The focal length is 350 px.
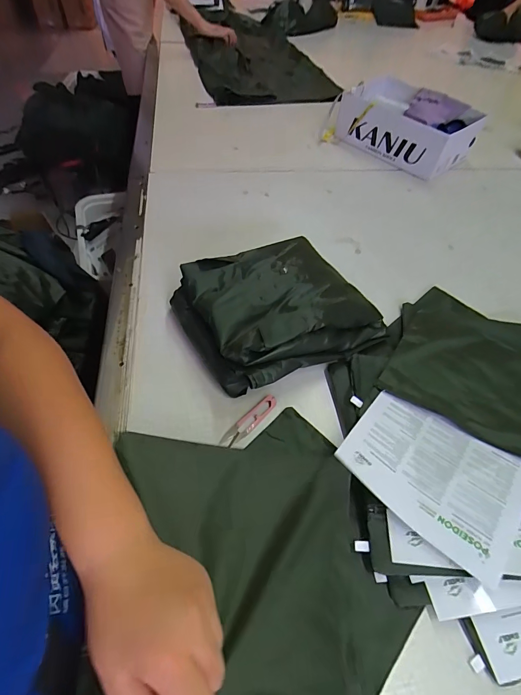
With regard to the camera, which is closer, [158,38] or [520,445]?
[520,445]

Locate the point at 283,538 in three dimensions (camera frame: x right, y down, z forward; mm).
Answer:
(22, 181, 337)

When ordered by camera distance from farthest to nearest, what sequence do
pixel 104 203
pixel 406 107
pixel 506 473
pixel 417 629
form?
pixel 104 203 → pixel 406 107 → pixel 506 473 → pixel 417 629

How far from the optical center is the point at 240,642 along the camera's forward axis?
260 mm

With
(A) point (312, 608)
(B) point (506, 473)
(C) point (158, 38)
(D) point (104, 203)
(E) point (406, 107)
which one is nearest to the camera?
(A) point (312, 608)

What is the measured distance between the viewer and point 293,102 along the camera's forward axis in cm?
137.2

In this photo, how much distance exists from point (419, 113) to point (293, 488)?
1312 mm

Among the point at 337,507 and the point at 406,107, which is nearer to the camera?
the point at 337,507

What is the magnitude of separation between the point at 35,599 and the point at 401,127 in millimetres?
1380

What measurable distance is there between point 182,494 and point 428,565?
285 mm

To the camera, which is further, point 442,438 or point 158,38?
point 158,38

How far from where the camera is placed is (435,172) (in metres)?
1.054

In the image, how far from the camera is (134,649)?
0.213 metres

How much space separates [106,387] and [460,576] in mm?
508

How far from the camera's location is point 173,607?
225 millimetres

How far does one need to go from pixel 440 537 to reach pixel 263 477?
22.3 cm

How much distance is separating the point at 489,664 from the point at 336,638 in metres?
0.183

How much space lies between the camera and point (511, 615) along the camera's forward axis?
1.264 feet

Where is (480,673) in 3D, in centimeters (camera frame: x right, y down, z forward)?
(22.3, 33.1, 36.0)

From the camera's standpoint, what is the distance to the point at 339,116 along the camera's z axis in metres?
1.208

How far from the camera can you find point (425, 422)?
507 millimetres

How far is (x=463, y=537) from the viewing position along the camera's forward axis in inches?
15.89

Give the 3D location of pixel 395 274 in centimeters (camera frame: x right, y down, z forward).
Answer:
(29.1, -15.7, 76.6)
